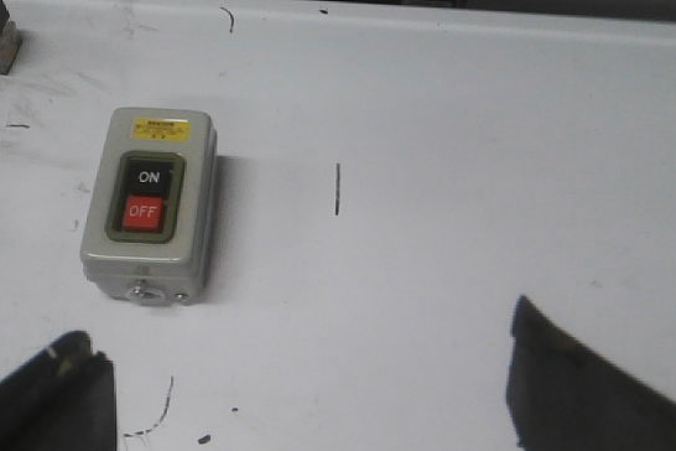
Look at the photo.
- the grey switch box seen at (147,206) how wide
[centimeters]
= 6.2
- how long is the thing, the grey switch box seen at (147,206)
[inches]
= 4.2
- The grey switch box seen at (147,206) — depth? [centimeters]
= 30.6
